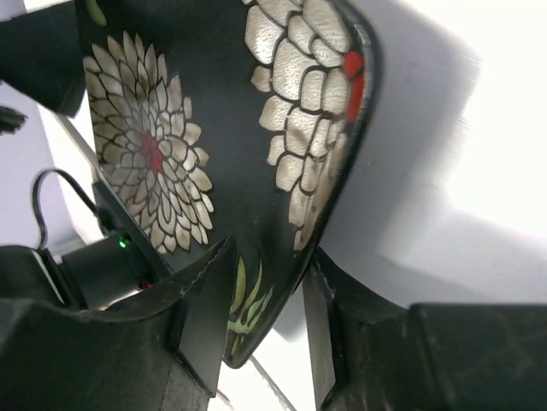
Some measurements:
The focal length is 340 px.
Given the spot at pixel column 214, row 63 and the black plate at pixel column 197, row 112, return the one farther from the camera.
The black plate at pixel column 197, row 112
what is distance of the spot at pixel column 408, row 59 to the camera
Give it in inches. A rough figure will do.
Roughly 4 in
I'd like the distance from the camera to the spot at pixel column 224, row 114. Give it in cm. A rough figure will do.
Roughly 15 cm
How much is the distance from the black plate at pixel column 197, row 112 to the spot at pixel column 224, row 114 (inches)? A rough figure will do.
Roughly 1 in
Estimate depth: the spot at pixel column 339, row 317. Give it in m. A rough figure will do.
Roughly 0.07 m
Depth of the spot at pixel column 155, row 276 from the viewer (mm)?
Roughly 322 mm
